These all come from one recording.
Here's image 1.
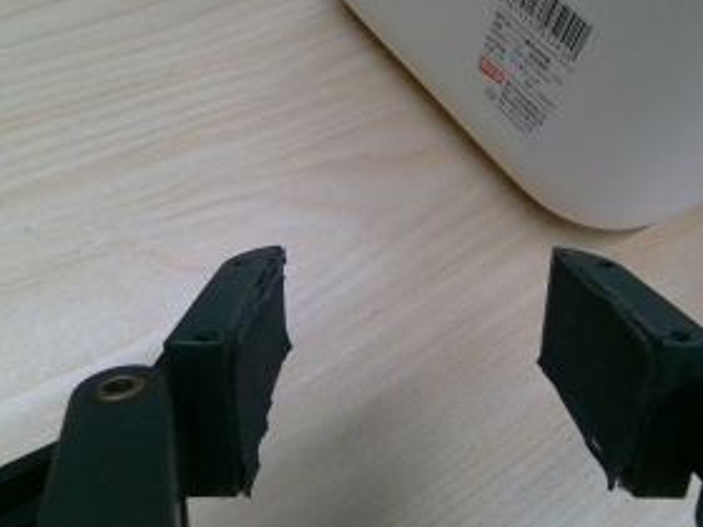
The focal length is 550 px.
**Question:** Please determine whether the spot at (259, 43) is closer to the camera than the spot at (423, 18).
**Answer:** no

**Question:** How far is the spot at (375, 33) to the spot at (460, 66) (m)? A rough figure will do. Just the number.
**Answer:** 0.06

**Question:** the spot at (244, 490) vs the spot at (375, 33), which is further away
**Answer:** spot at (375, 33)

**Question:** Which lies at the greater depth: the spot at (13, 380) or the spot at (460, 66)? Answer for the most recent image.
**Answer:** spot at (460, 66)

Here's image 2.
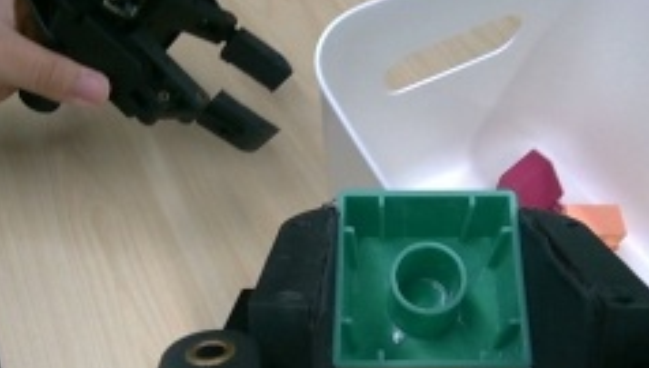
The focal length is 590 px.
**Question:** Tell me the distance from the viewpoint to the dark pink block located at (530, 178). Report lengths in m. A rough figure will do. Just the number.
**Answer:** 0.33

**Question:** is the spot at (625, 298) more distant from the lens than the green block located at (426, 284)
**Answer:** no

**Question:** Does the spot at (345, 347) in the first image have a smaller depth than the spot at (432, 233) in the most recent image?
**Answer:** no

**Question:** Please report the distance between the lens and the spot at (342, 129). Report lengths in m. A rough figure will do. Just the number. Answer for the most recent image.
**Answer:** 0.21

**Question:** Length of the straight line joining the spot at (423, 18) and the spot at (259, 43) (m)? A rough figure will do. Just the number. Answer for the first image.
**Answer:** 0.07

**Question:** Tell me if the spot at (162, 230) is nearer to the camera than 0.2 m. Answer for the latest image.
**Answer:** no

